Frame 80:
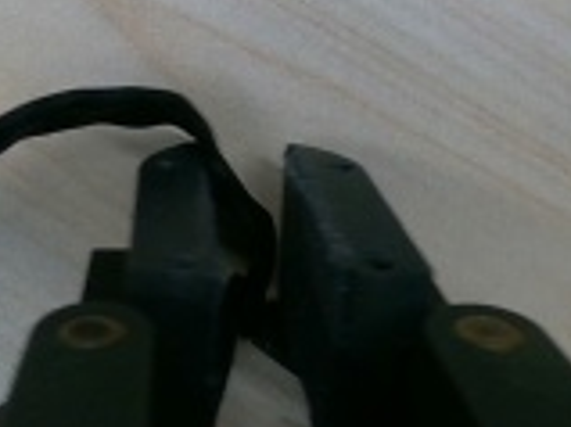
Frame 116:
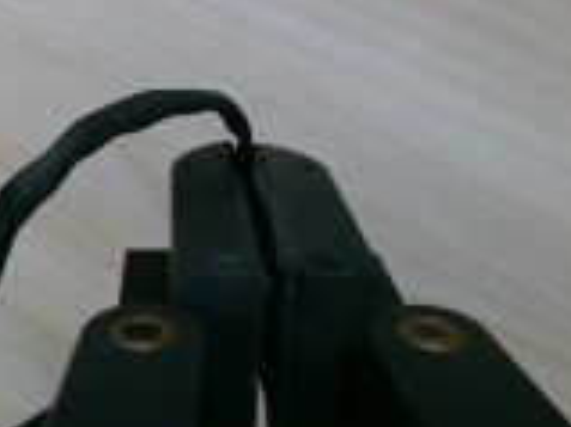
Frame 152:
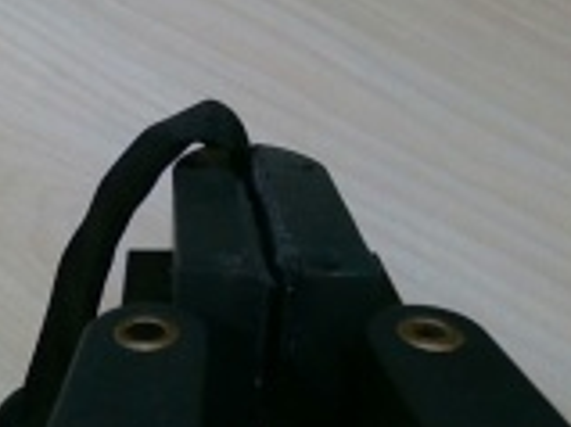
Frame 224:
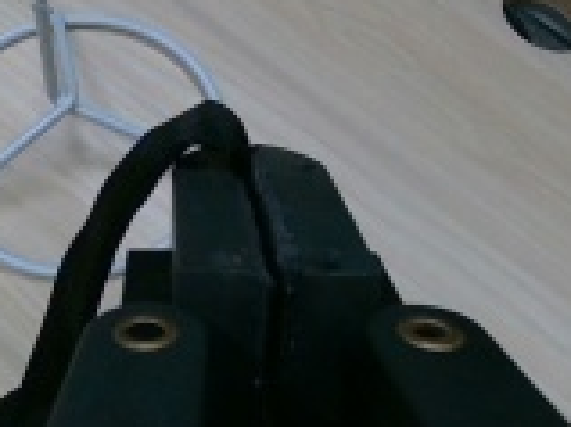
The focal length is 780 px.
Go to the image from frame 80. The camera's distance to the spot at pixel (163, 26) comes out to 109 millimetres.
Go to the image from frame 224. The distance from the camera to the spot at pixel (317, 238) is 86 millimetres.
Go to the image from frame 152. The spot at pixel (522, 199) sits 292 millimetres from the camera.
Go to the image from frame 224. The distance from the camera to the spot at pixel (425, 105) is 389 millimetres.
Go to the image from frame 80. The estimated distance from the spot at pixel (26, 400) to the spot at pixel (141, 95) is 59 millimetres.
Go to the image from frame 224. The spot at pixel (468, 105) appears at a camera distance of 393 millimetres.
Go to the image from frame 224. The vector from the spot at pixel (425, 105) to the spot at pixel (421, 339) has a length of 324 millimetres.
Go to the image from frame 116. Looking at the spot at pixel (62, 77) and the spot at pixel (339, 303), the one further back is the spot at pixel (62, 77).
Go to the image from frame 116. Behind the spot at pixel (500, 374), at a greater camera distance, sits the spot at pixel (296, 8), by 136 millimetres.
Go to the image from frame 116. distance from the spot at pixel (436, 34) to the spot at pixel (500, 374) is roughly 155 millimetres
